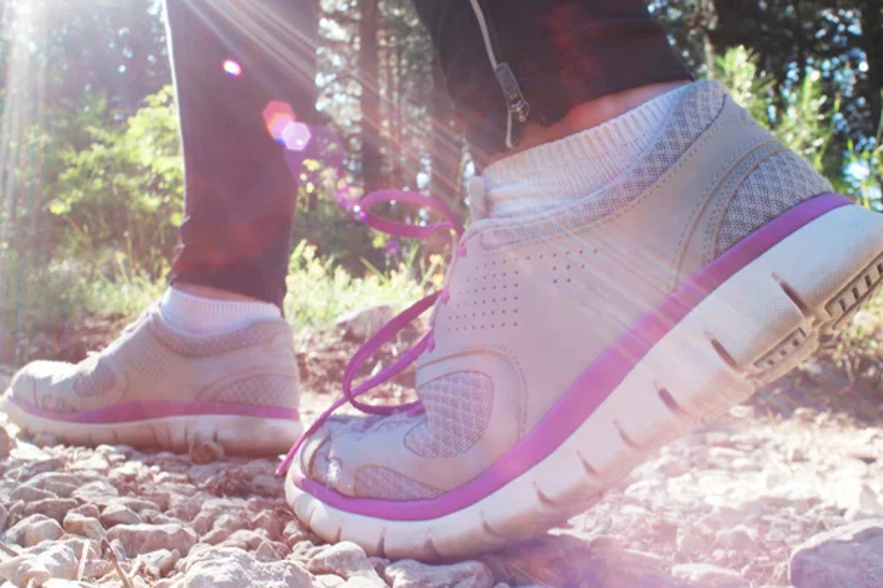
Q: What's the camera's distance to the surface at 487,307, in cm? Return JSON.
A: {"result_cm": 47}
Q: Camera distance of the rock at 153,538, in cm? Return JSON.
A: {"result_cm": 44}
Q: I'd like to know the distance between the rock at 153,538 and the surface at 614,281. (in cm) Return JSON.
A: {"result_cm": 20}
Q: Less than 90 centimetres between the lens and the surface at 614,281? Return JSON.
A: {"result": true}
Q: i need the depth for the surface at 648,121
(in cm) Return JSON.
A: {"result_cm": 45}
Q: So how far is the surface at 648,121 from the surface at 487,307, in cm? Return JSON.
A: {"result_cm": 10}
Q: Range to the surface at 543,133, in cm? Return JSON.
A: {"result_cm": 46}
